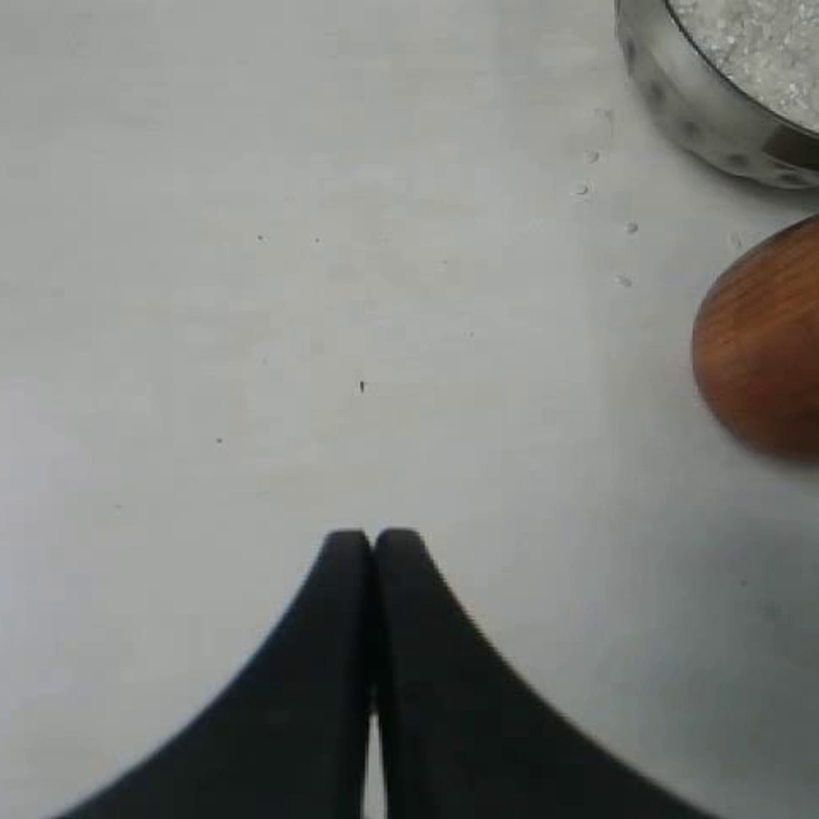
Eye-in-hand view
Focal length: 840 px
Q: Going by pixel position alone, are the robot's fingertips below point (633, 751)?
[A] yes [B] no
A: B
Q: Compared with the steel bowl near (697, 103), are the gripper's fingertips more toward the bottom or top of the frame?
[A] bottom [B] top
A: A
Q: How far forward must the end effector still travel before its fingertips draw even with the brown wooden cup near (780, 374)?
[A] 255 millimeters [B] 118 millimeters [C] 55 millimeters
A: B
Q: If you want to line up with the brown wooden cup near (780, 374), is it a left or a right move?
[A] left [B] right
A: B
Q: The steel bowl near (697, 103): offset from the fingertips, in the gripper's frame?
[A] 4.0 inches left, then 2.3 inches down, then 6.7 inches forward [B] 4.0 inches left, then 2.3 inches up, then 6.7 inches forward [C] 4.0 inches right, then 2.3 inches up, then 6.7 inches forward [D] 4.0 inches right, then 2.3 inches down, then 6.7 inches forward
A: C
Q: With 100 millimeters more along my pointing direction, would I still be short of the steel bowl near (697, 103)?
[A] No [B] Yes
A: B
